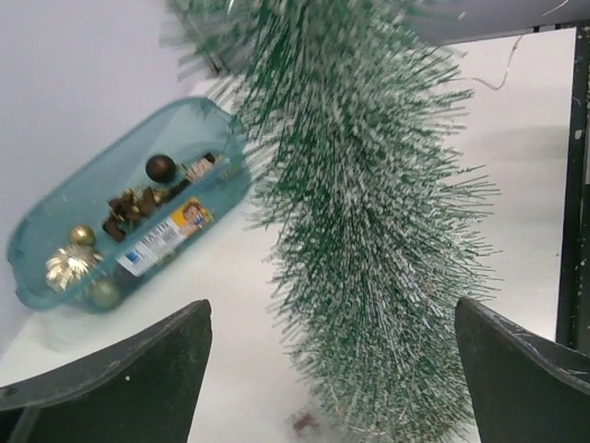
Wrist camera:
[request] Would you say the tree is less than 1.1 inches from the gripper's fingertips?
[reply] no
